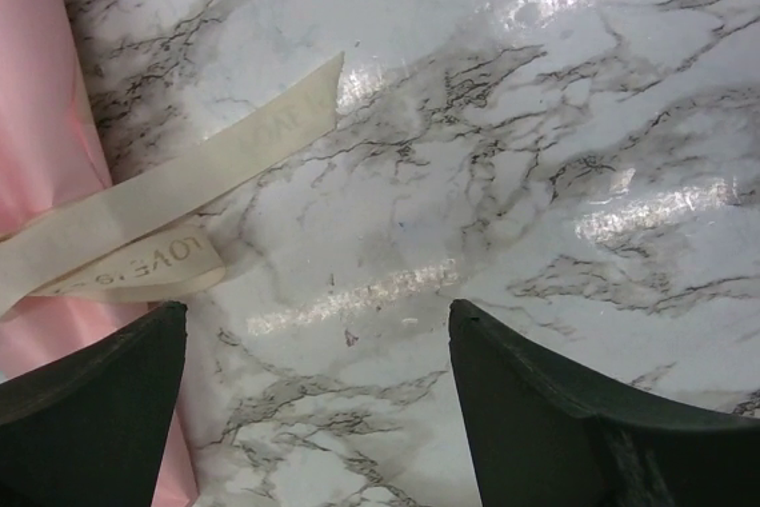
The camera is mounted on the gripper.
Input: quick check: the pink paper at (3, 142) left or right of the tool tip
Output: left
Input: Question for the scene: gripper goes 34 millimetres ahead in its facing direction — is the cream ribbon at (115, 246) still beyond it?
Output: yes
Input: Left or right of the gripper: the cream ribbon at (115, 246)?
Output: left
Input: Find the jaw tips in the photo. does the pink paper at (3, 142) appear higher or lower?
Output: higher
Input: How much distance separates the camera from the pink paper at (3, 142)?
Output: 217 millimetres
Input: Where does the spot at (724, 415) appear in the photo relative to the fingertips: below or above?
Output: below
